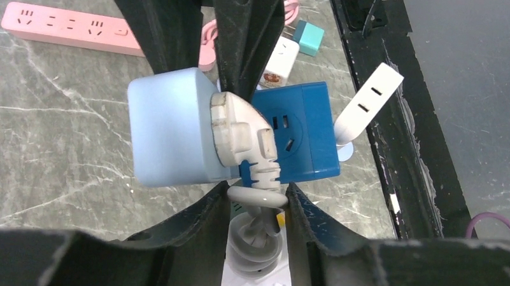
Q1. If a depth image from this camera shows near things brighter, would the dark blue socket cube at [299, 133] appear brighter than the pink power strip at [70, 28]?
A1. yes

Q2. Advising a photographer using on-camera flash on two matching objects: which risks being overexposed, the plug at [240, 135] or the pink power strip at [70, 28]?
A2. the plug

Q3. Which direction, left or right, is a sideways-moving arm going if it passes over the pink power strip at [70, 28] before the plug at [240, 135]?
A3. right

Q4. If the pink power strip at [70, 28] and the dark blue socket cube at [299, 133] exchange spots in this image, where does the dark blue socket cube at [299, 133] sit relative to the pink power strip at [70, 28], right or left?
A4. left

